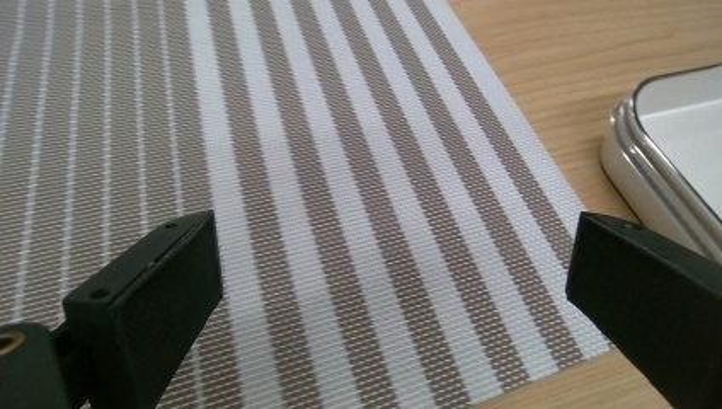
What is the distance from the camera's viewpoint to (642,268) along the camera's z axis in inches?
2.74

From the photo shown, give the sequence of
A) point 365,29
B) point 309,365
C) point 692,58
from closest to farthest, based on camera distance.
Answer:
point 309,365
point 365,29
point 692,58

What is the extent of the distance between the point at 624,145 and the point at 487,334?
103 mm

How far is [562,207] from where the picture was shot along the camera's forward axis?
0.159 meters

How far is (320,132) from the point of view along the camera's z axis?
6.50 inches

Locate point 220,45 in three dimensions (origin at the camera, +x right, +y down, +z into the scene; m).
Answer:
(-0.071, -0.080, 0.185)

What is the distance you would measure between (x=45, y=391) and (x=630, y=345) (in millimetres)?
97

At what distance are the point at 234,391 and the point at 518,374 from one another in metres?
0.092

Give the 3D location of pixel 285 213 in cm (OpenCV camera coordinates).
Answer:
(-2.9, 0.3, 14.4)

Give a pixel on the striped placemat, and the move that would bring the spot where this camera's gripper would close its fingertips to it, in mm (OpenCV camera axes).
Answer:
(341,171), offset (-18, -22, 42)

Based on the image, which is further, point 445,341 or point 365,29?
point 365,29

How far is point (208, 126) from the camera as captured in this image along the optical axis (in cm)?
16.0

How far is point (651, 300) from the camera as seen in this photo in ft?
0.224

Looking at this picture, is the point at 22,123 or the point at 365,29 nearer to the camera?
the point at 22,123

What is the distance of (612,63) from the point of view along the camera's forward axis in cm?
21.4

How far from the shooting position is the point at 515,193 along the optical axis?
16.0 cm

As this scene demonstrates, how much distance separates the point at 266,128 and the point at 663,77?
0.181 m

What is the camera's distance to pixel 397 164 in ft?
0.528
